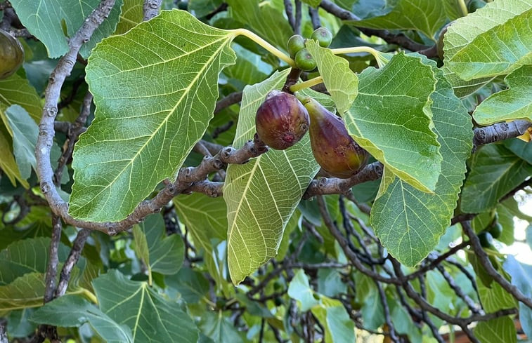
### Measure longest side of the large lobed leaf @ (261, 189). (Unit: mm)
Around 145 mm, longest side.

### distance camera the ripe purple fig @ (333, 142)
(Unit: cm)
The depth is 51.6 cm.

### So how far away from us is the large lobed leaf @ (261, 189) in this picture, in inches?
The depth is 23.1 in.

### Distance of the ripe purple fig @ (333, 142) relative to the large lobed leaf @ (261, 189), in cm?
8.9 cm

